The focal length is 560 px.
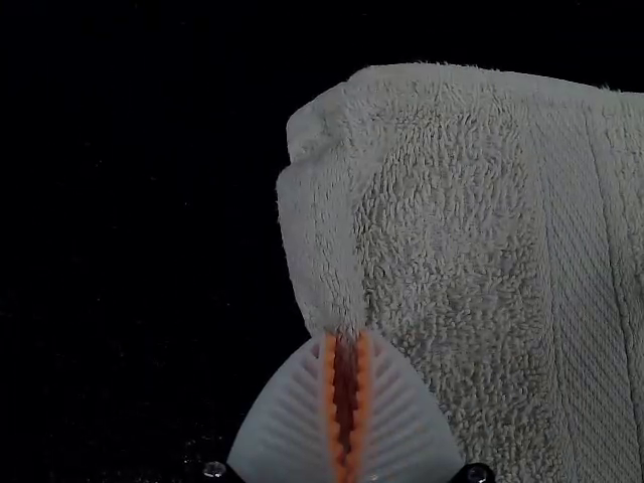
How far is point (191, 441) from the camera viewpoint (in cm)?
11.0

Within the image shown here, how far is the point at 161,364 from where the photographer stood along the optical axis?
11.6 cm

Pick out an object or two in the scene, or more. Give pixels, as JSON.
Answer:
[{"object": "flat woven band", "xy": [578, 252]}]
